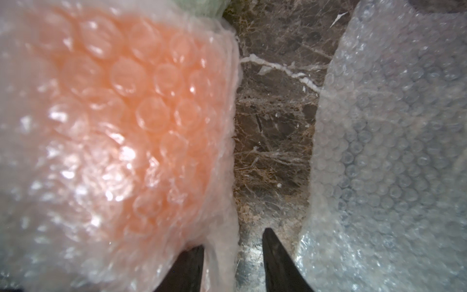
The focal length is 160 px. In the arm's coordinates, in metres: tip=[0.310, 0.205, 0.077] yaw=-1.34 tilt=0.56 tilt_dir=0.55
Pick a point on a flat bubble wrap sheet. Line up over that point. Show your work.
Flat bubble wrap sheet: at (391, 151)
Going straight down, the gripper lands at: (246, 205)
Gap right in the image ≈ 0.123 m
Gap up in the image ≈ 0.049 m
Image right, in the arm's axes = (cos(yaw), sin(yaw)) = (cos(-1.34), sin(-1.34)) = (0.229, -0.973)
Image up, in the arm's axes = (-sin(yaw), cos(yaw)) = (0.973, 0.229)
Move = gap right × image right + gap up × image up = 0.123 × (0.229, -0.973) + 0.049 × (0.973, 0.229) = (0.076, -0.108) m
Goal = tip + move = (0.310, 0.205) + (0.076, -0.108) = (0.386, 0.097) m
Distance to move = √(0.076² + (-0.108)²) = 0.132 m
Lined up already (within 0.02 m)? 0.132 ≥ 0.02, so no
